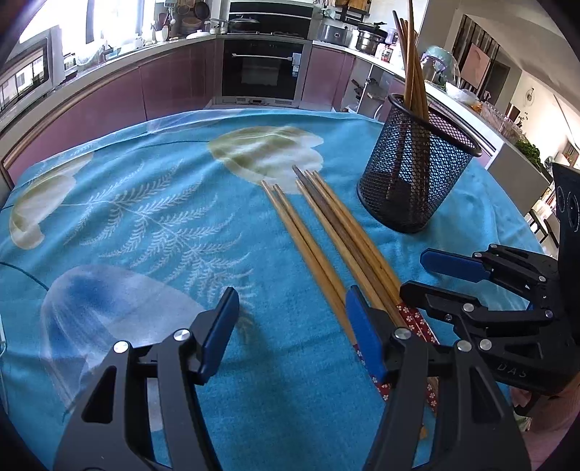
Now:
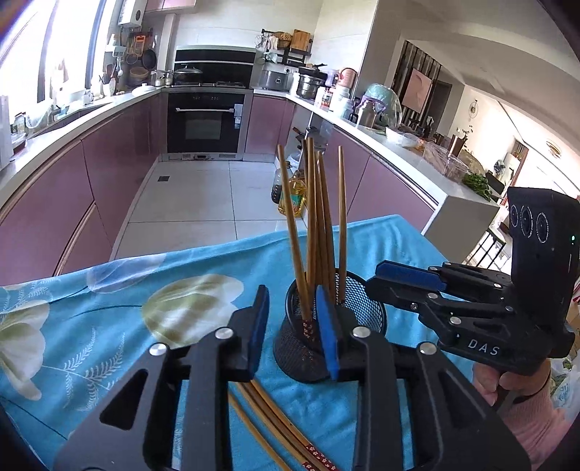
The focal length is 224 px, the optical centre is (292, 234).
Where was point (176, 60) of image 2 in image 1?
[230, 11]
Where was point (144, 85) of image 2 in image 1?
[199, 31]
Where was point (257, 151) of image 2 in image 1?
[313, 100]
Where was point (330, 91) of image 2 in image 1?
[390, 47]
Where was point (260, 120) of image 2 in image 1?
[319, 71]
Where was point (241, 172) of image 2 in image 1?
hidden
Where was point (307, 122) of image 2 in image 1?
[367, 74]
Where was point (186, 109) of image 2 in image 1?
[242, 54]
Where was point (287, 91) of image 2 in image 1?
[346, 46]
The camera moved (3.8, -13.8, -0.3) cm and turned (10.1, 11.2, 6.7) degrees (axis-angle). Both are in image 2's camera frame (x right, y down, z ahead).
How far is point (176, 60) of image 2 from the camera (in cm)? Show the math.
Match in image 1: (230, 11)
Lens distortion: too large to triangulate
Depth by eye ≈ 158.8 cm
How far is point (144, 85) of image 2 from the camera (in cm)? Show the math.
Match in image 1: (199, 31)
Lens distortion: too large to triangulate
Depth by eye ≈ 128.7 cm
